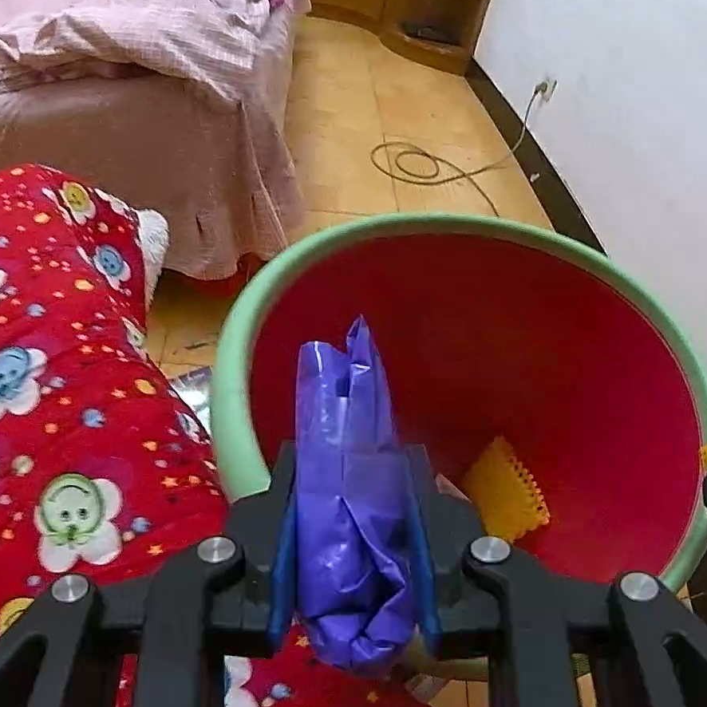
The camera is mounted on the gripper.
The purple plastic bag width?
2.3 cm
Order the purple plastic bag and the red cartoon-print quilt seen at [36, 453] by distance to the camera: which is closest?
The purple plastic bag
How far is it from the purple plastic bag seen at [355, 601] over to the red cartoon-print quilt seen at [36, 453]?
14.7 cm
